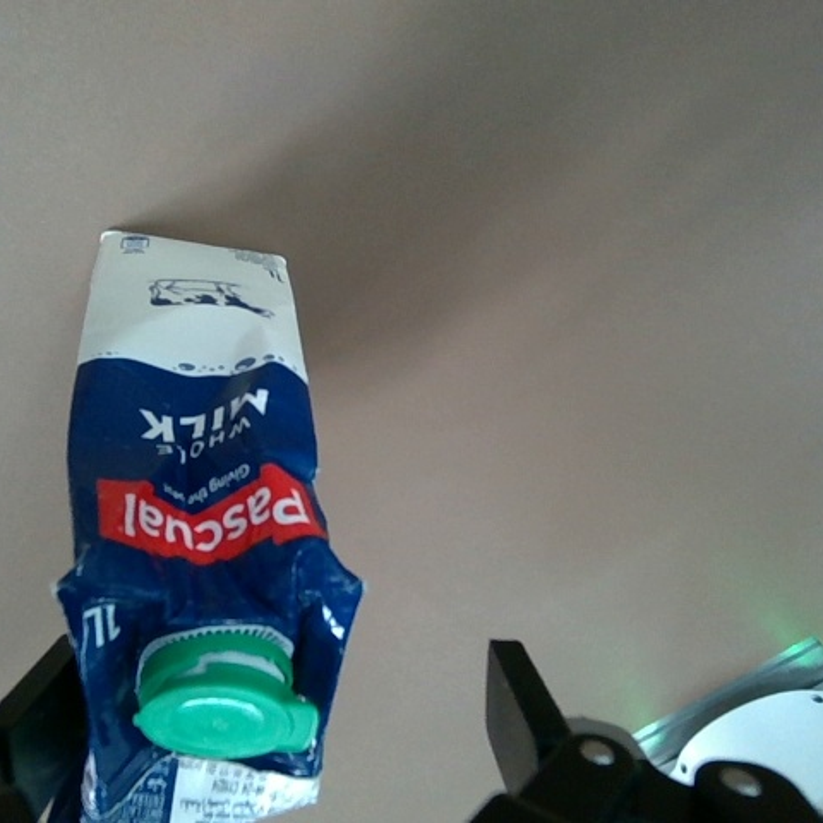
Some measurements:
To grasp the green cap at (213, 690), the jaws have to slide left.
